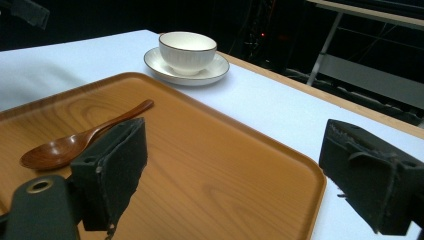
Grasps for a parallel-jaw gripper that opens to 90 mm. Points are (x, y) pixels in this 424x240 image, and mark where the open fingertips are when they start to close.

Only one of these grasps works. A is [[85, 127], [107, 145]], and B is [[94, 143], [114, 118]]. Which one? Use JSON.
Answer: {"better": "A", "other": "too_narrow"}

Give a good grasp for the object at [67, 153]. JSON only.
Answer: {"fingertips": [[96, 124], [112, 135]]}

